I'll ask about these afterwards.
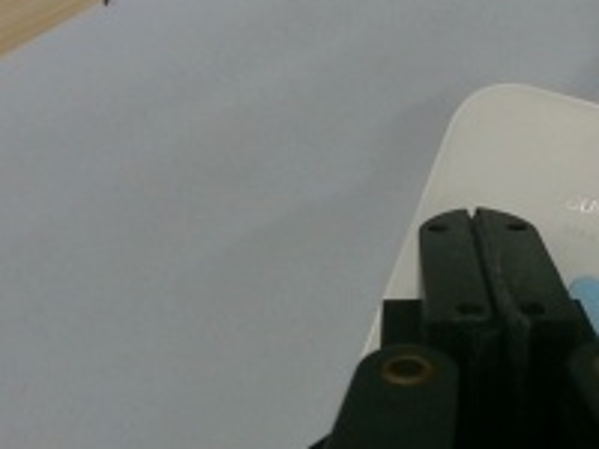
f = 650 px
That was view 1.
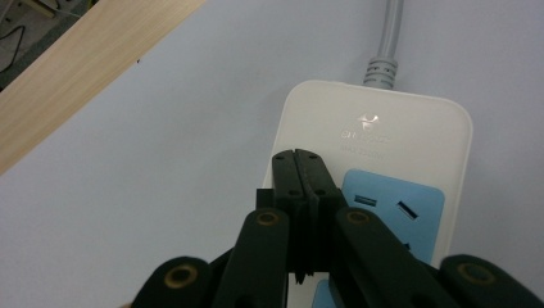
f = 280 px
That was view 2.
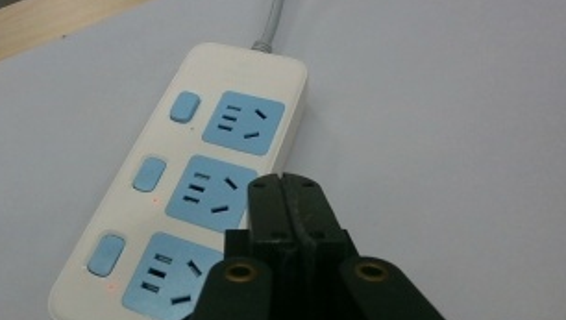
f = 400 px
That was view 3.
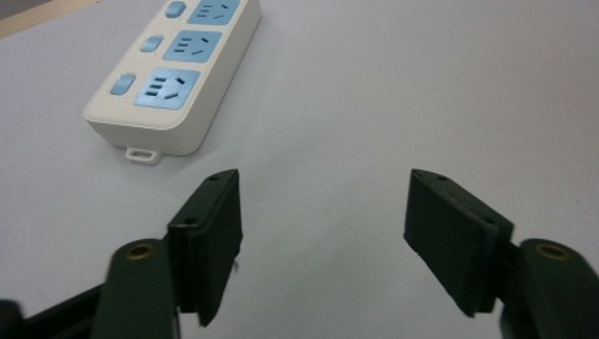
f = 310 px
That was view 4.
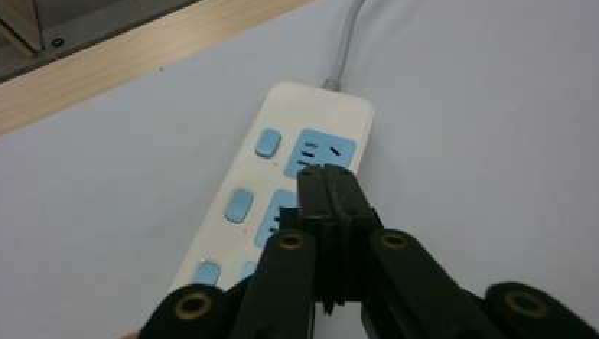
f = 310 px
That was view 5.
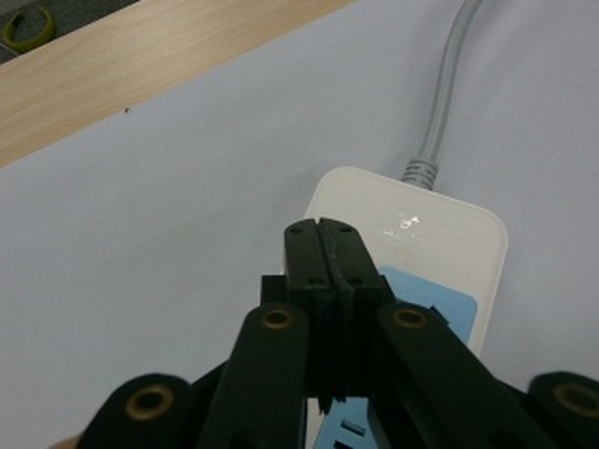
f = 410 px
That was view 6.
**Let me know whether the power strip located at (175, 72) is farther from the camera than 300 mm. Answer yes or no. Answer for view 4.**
no

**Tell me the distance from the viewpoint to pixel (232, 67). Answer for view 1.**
about 183 mm

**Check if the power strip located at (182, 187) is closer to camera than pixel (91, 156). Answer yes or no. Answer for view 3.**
yes

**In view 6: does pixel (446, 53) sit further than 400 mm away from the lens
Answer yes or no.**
no

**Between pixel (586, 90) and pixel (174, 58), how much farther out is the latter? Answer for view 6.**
about 56 mm

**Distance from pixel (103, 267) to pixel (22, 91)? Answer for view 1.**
about 63 mm

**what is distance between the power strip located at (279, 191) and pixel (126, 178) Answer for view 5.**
about 122 mm

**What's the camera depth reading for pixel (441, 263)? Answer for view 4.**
about 83 mm

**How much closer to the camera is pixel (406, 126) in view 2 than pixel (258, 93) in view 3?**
108 mm

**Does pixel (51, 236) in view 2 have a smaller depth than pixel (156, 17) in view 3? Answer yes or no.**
yes

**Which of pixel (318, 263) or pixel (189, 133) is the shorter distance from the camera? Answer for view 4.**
pixel (318, 263)

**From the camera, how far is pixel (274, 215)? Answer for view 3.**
about 93 mm

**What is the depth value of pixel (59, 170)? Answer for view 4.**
about 203 mm

